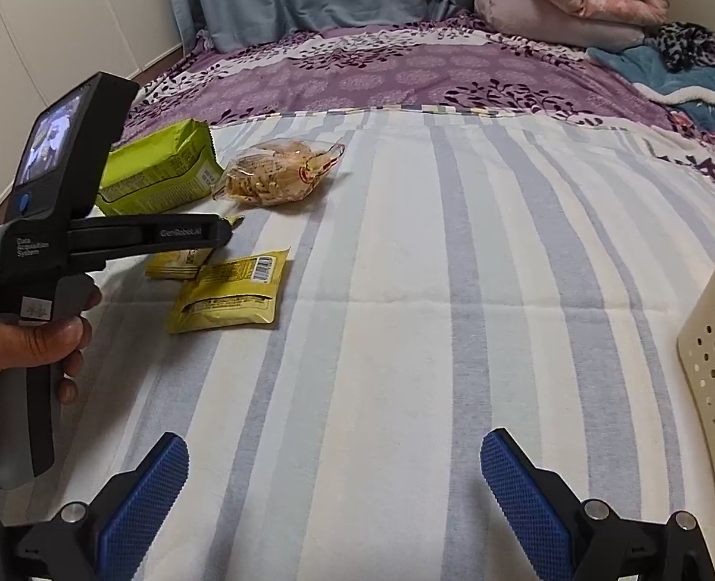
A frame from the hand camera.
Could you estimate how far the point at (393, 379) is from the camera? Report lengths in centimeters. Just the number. 16.9
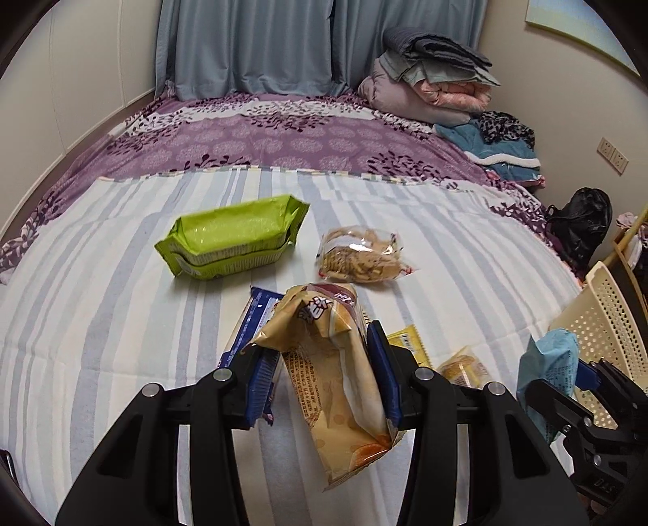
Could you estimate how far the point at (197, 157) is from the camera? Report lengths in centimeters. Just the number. 57.2
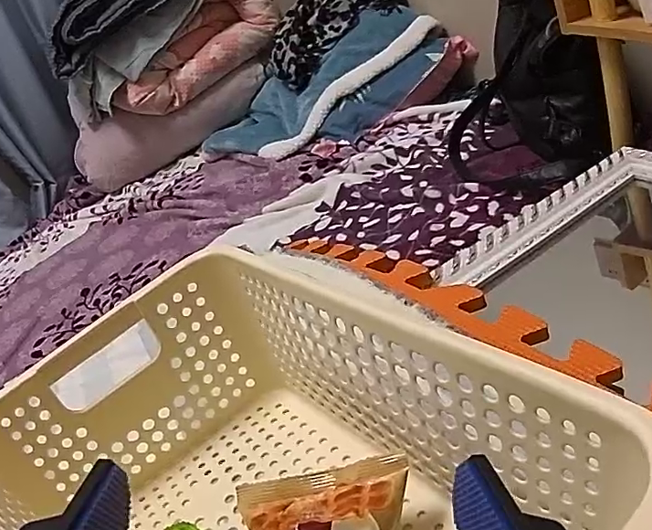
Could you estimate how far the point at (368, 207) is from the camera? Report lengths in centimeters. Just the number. 79.3
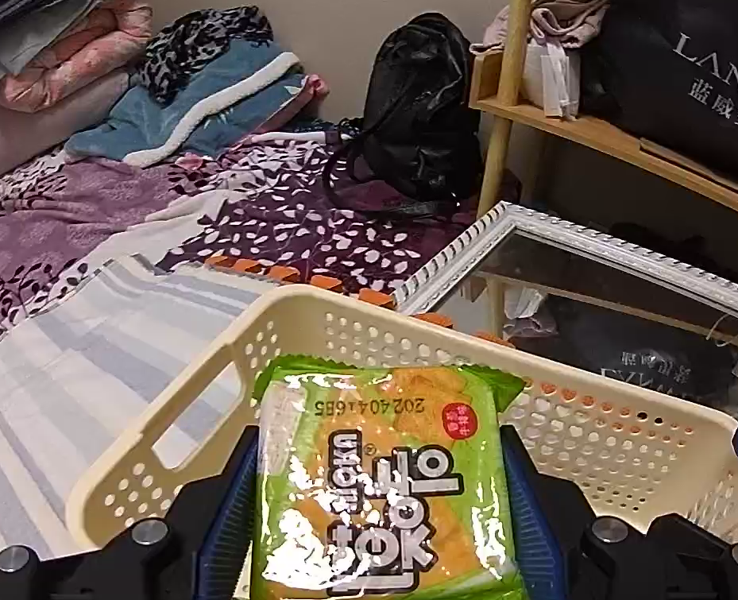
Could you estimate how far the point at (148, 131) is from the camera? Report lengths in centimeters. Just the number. 102.6
